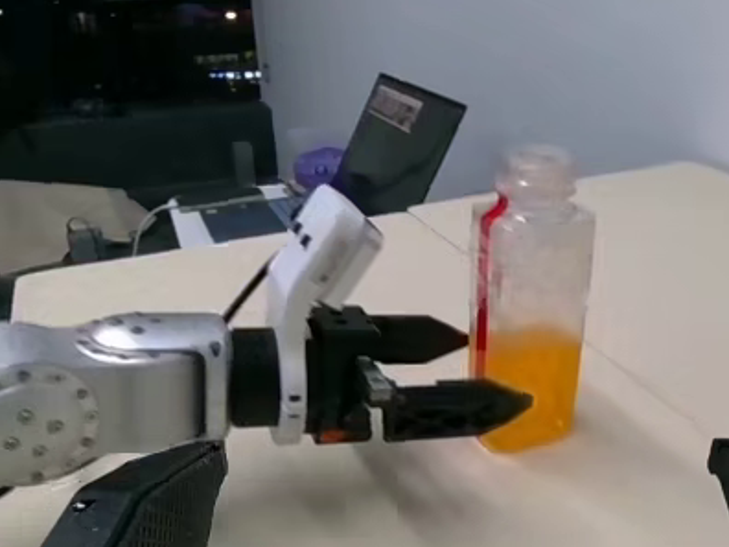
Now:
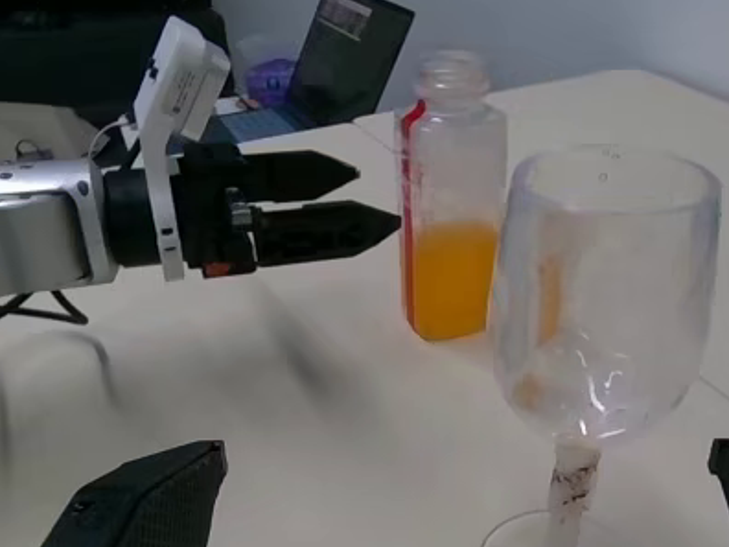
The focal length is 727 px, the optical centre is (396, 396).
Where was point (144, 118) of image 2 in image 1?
moved
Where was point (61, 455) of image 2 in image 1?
out of view
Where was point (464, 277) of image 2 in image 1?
[541, 384]
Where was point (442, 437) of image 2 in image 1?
out of view
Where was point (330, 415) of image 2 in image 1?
[393, 534]
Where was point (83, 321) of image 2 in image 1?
hidden
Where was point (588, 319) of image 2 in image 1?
out of view
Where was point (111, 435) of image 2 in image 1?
out of view
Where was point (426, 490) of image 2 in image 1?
out of view
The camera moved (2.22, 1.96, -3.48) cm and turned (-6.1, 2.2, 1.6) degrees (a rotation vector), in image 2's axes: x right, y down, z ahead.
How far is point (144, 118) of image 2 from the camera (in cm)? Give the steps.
Same point in image 1: it moved, so can't triangulate
Depth ≈ 32.5 cm
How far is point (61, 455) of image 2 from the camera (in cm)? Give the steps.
Same point in image 1: out of view, so can't triangulate
Depth ≈ 37.8 cm
